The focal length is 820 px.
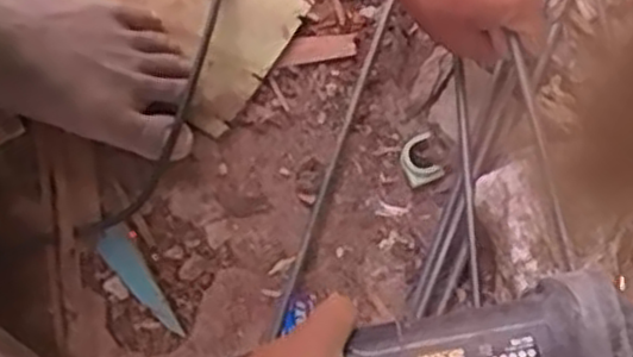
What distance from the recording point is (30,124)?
62.2 centimetres

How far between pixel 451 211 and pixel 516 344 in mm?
166

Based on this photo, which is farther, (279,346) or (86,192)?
(86,192)

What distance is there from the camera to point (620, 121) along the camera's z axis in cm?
60.3

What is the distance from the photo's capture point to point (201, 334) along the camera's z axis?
1.867 ft

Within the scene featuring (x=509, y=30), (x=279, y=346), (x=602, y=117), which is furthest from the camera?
(x=602, y=117)

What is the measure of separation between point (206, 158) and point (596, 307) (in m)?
0.319

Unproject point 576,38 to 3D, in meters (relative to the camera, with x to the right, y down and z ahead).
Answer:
(0.199, -0.107, 0.624)

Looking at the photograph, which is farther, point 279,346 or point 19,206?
point 19,206

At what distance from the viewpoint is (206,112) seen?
0.627 metres

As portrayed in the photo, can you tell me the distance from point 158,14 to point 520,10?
27.8 centimetres

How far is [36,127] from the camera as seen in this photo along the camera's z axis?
2.035ft

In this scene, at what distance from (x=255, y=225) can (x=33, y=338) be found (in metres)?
0.169

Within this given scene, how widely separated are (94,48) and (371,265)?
0.820 feet

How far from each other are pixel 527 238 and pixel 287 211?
7.09 inches

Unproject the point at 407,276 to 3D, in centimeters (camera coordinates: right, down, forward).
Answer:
(6.5, 7.0, 58.1)

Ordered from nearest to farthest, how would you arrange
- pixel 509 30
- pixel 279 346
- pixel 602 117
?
pixel 279 346 < pixel 509 30 < pixel 602 117

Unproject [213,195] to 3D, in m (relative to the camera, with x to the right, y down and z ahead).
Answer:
(-0.074, 0.013, 0.610)

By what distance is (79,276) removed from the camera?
1.920 feet

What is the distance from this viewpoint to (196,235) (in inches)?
23.74

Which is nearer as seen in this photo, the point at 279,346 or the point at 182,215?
the point at 279,346

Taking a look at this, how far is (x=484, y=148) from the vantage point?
57.3 centimetres

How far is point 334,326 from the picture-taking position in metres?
0.421
